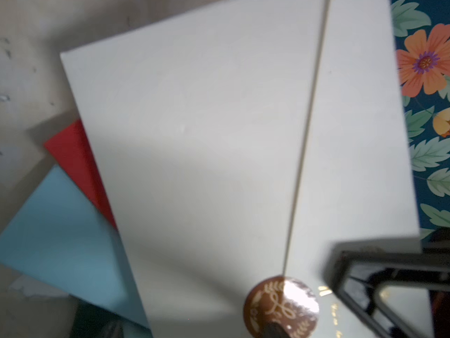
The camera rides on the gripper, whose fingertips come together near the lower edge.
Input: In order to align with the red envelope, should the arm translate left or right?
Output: Left
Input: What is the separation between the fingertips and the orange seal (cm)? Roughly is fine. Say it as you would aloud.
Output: Four centimetres
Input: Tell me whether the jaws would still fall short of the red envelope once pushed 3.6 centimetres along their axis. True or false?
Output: False
